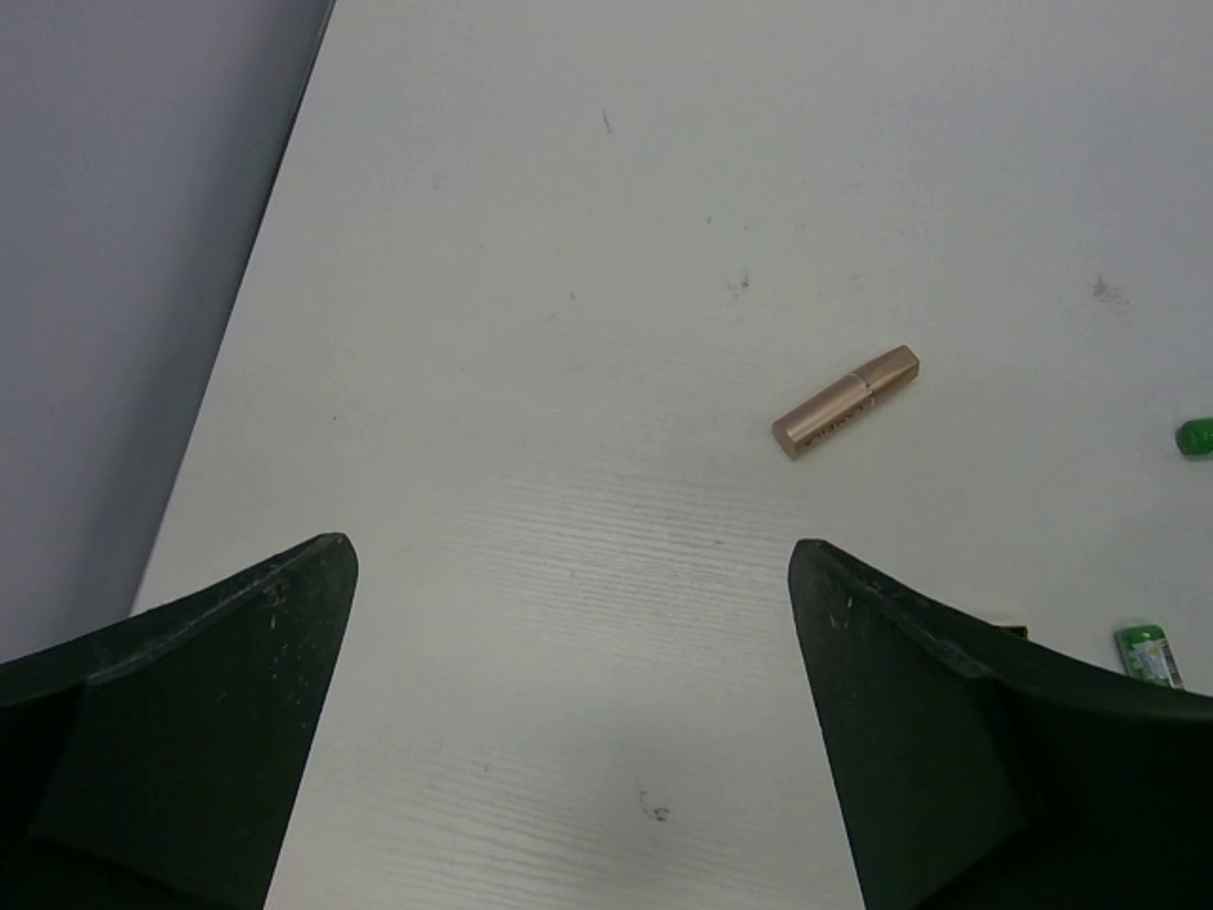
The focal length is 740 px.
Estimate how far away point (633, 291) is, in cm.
41.2
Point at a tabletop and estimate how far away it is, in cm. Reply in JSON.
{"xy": [569, 247], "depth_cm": 42.2}
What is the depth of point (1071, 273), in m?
0.395
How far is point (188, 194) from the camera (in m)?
0.422
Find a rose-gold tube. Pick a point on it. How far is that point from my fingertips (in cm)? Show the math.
Where the fingertips would meet: pixel (571, 551), depth ≈ 14.9 cm
Rose-gold tube: pixel (846, 400), depth ≈ 36.9 cm
Ahead = object depth - fingertip depth = 36.9 - 14.9 = 22.0 cm
Right of the fingertips ≈ 12.9 cm
Down from the fingertips ≈ -5.0 cm
Distance = √(ahead² + right² + down²) = √(22.0² + 12.9² + (-5.0)²) = 26.0 cm
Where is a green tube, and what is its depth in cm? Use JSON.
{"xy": [1196, 436], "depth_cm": 35.6}
